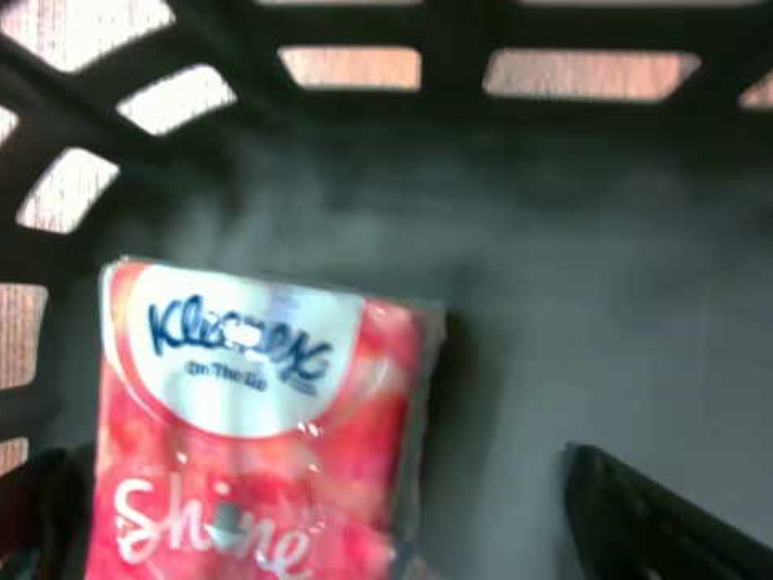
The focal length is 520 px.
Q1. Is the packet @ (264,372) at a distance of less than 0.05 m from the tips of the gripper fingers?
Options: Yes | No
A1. Yes

